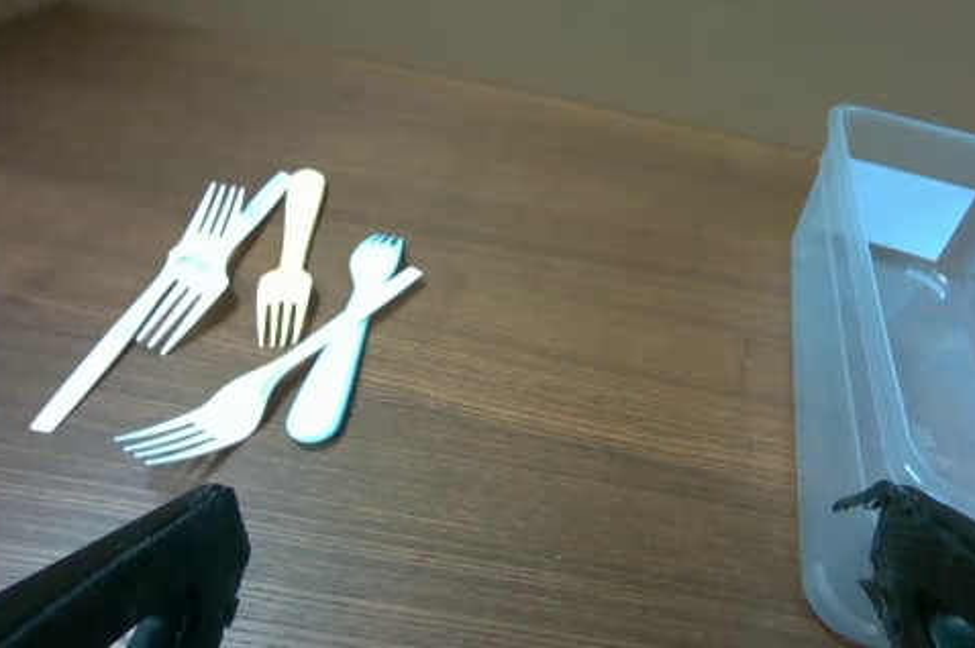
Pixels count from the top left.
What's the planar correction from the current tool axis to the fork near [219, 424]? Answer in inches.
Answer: left by 6 inches; down by 4 inches
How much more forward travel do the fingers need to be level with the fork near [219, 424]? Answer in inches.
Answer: 6 inches
